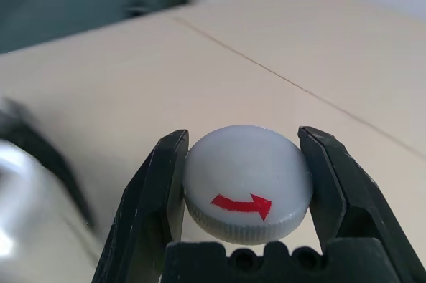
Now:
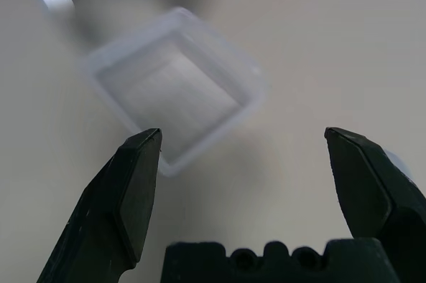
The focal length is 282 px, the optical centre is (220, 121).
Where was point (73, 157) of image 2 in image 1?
out of view
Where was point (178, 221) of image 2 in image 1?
out of view
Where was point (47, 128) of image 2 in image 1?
out of view
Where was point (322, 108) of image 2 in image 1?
out of view
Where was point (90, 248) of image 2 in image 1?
on the gripper
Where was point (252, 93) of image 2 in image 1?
out of view
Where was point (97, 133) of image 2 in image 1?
out of view
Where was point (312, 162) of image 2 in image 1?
out of view
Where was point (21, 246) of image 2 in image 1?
out of view
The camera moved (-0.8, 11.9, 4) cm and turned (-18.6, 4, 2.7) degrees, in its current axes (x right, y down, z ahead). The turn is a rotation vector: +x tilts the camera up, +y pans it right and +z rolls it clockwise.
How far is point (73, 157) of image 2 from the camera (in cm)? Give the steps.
Same point in image 1: out of view, so can't triangulate
Depth ≈ 22.2 cm
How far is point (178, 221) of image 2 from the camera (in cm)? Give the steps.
Same point in image 1: out of view, so can't triangulate
Depth ≈ 20.1 cm
